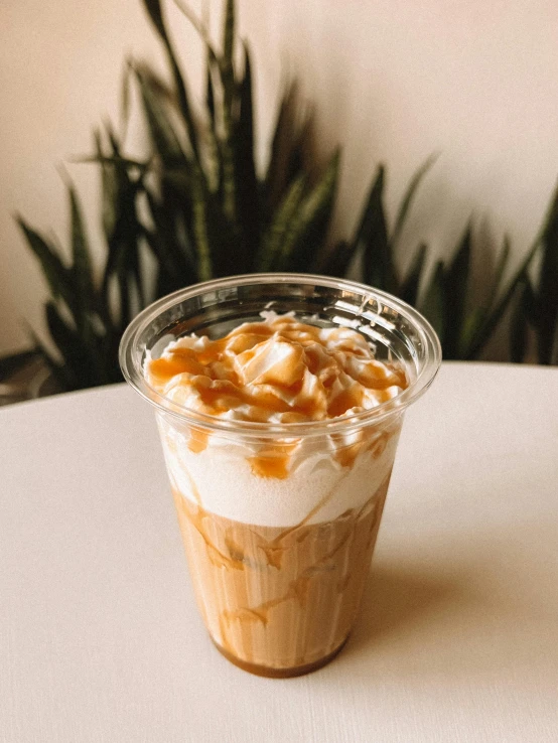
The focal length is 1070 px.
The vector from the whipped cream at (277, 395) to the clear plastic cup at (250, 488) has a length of 32 millimeters.
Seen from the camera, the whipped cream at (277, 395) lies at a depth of 332 millimeters.
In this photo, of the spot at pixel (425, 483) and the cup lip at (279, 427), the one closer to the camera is the cup lip at (279, 427).
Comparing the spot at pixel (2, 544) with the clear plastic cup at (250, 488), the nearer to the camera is the clear plastic cup at (250, 488).
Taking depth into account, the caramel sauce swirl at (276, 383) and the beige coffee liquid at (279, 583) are 64 millimeters apart.
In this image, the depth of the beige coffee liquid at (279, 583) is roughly 341 millimeters.
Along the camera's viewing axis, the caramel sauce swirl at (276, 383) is 335 millimeters out.
